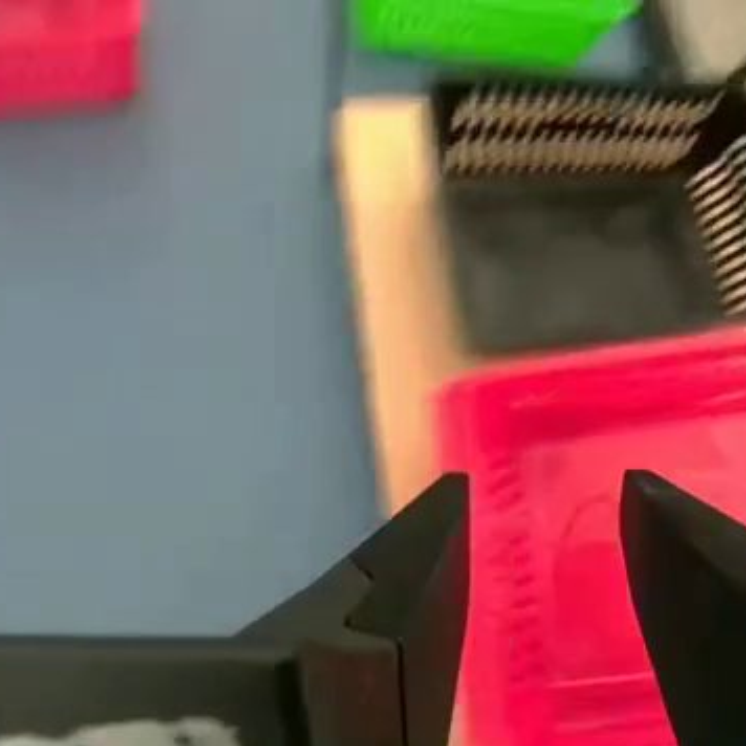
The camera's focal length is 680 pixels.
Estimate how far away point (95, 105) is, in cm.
32.0
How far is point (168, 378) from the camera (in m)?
0.289
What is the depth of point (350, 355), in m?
0.311
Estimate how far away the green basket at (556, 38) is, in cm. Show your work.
Physical size ≈ 13.3 cm
Opposite edges: (357, 33), (602, 33)
Apparent size = 602 - 357 = 245 px
Depth = focal length × physical size / apparent size = 680 × 13.3 / 245 = 36.9 cm
